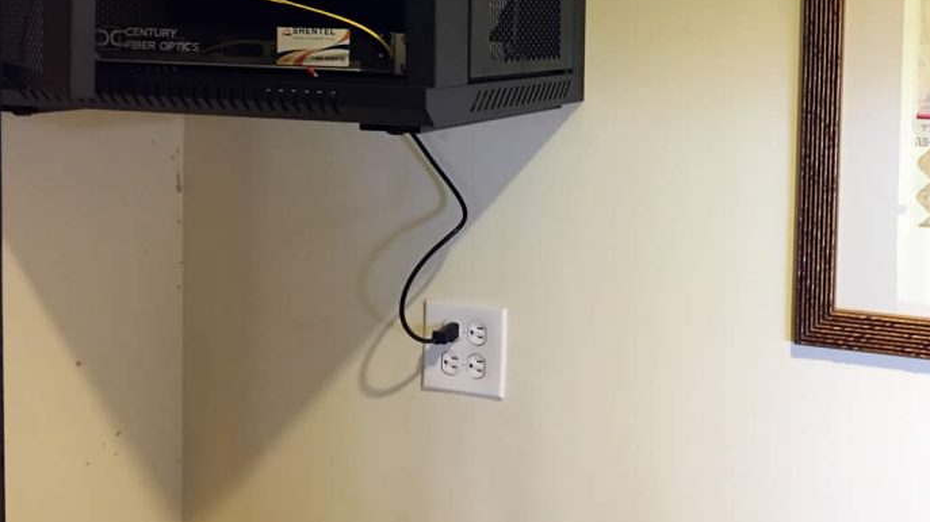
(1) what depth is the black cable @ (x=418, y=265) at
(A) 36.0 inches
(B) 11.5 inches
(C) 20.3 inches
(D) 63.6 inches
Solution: D
